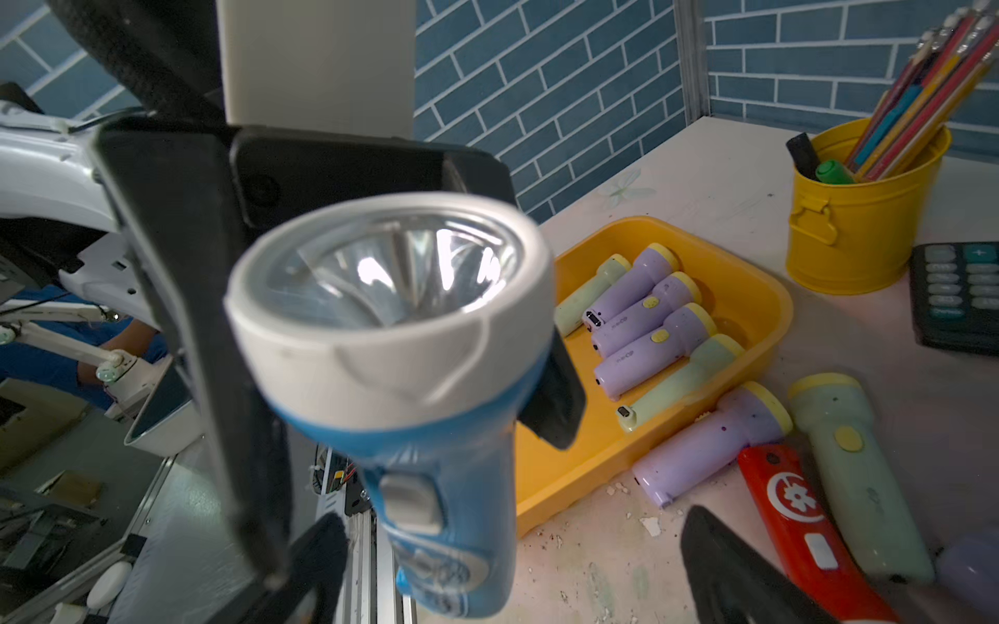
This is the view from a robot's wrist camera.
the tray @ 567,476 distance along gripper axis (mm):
133
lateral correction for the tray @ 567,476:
right
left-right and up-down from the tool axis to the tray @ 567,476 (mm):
right 48 / down 134
